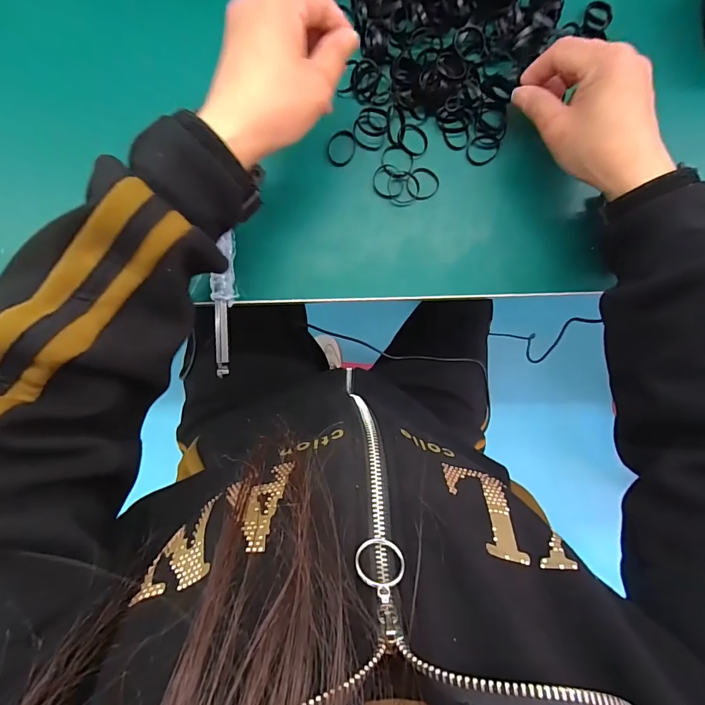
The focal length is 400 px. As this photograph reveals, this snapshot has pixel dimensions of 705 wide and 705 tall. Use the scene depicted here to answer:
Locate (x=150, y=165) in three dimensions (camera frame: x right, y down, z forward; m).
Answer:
(-0.110, -0.102, 0.218)

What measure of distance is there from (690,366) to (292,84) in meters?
0.294

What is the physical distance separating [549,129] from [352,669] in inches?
13.24

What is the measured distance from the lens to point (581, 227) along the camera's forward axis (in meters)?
0.338

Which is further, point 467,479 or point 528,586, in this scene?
point 467,479

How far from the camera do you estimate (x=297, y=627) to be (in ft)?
0.462

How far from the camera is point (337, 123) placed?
33.8cm

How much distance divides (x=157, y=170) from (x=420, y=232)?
207 mm

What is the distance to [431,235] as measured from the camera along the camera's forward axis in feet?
1.134

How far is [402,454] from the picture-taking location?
0.729ft

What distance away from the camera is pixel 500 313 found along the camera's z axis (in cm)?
66.8

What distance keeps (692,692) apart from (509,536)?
81mm

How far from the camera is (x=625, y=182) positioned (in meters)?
0.259

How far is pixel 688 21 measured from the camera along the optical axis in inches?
13.37

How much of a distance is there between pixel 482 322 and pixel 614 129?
37.4cm

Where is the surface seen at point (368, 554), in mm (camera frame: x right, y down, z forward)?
(8, 95, 189)

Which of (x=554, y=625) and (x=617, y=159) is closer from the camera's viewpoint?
(x=554, y=625)

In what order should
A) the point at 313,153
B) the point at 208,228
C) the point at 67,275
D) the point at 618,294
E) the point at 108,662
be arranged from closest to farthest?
the point at 108,662 → the point at 67,275 → the point at 208,228 → the point at 618,294 → the point at 313,153

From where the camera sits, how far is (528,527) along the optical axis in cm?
20.5

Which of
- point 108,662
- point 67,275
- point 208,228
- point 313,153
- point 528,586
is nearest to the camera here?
point 108,662

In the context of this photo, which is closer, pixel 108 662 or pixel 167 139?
pixel 108 662

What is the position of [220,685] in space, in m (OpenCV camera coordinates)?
(-0.041, 0.103, 0.125)

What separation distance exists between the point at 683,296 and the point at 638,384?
0.214 ft
